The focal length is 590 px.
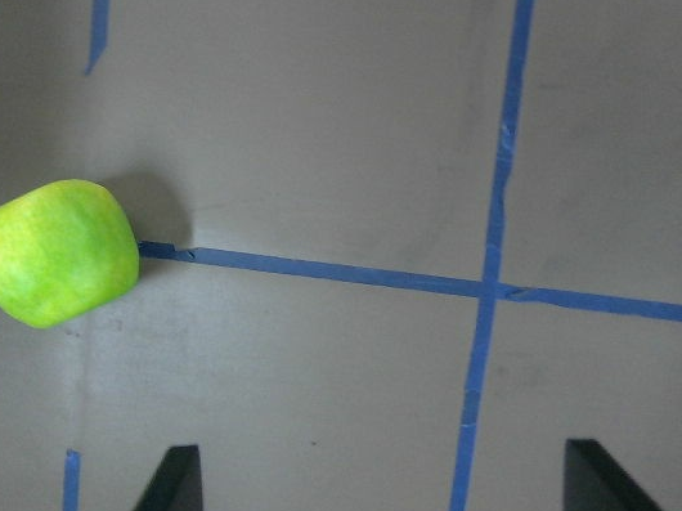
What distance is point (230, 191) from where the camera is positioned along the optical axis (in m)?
0.354

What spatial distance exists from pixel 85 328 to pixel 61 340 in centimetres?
1.8

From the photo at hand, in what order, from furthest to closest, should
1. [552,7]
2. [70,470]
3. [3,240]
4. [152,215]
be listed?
[70,470] > [152,215] > [552,7] > [3,240]

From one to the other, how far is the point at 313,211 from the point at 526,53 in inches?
5.94

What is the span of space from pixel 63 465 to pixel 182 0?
300 mm

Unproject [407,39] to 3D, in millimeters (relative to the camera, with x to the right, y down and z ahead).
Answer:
(38, -123, 334)

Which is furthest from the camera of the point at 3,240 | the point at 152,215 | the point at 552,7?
the point at 152,215

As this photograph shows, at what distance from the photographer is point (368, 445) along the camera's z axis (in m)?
0.373

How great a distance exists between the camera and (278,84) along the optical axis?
342 millimetres

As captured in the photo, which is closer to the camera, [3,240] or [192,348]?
[3,240]

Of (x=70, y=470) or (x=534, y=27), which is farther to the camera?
(x=70, y=470)

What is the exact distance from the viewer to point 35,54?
1.141 feet

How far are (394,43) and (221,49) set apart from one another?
0.327 ft

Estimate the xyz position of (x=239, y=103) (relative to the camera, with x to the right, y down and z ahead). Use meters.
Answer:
(-0.059, -0.089, 0.345)

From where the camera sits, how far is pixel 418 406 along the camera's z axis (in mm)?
367

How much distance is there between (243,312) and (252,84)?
136 millimetres

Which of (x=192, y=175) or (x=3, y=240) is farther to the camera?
(x=192, y=175)

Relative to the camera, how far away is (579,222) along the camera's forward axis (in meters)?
0.344

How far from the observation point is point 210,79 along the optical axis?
344 millimetres

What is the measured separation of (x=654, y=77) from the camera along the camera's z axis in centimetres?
32.9

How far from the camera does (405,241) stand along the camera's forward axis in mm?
352

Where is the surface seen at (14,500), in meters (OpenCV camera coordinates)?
(-0.215, 0.161, 0.394)

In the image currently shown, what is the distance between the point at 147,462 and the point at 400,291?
19.6cm
